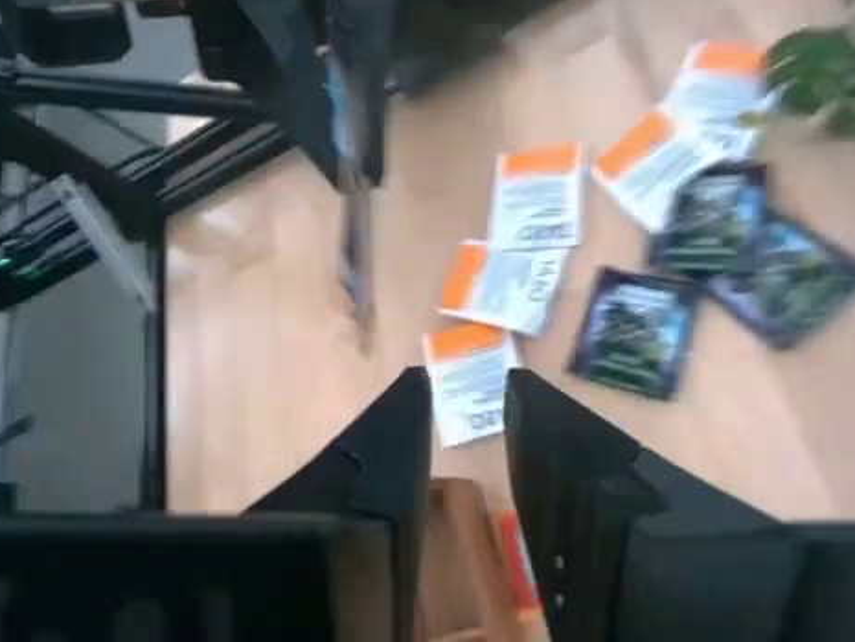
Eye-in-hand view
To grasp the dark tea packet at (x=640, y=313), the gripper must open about 6.4 centimetres.
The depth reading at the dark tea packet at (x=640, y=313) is 37.4 centimetres.
